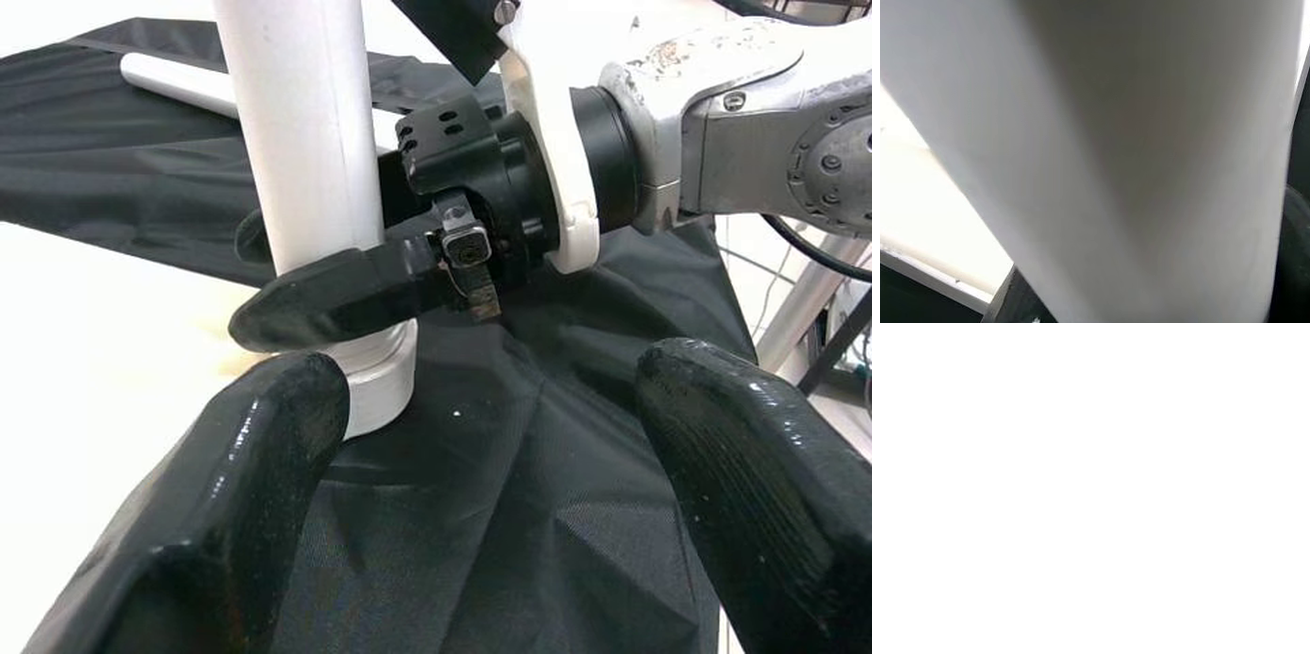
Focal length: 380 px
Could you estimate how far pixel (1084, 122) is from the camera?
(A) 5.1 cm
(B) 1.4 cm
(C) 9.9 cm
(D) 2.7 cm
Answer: (A)
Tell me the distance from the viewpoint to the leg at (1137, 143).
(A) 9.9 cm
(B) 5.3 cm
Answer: (B)
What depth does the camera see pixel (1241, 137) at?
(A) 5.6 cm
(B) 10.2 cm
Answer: (A)
